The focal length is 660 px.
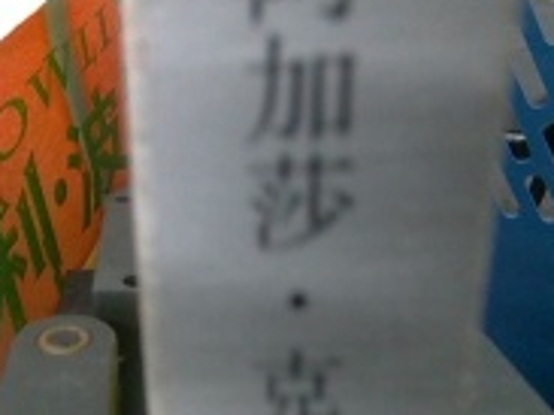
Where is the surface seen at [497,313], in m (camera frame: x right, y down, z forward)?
(0.077, 0.038, 0.254)

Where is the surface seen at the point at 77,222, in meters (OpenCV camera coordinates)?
(-0.037, 0.003, 0.116)

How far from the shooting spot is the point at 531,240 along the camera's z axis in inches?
9.20

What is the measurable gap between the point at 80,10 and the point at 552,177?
0.16 m

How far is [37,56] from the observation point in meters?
0.10

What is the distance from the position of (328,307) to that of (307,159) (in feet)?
0.04

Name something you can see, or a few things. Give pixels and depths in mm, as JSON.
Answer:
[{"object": "grey-spined book", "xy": [325, 183], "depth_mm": 41}]

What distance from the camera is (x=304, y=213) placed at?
0.137 feet

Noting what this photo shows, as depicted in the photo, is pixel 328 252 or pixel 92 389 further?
pixel 92 389

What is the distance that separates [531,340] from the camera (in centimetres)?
25.9

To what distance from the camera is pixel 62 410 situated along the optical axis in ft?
0.21

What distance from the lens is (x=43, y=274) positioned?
103mm

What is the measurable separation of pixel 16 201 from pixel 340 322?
7.6cm

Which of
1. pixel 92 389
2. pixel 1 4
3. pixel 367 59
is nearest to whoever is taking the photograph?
pixel 367 59

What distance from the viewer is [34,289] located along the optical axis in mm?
100

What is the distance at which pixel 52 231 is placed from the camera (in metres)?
0.11

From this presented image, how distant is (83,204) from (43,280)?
0.068ft
